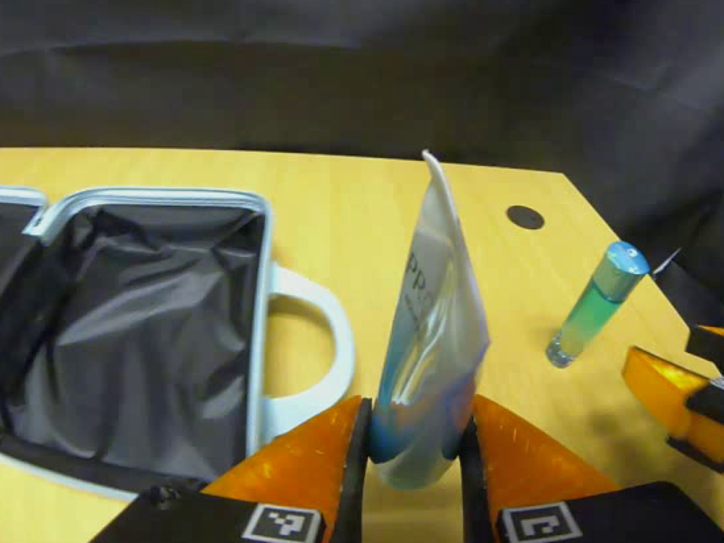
Check which of the spot at pixel (467, 148) and the spot at pixel (319, 483) is farther from the camera.
The spot at pixel (467, 148).
How far back from the lens is the spot at pixel (422, 65)?
45.4 cm.
Distance of the spot at pixel (211, 335) from the lens?
31.6 cm.
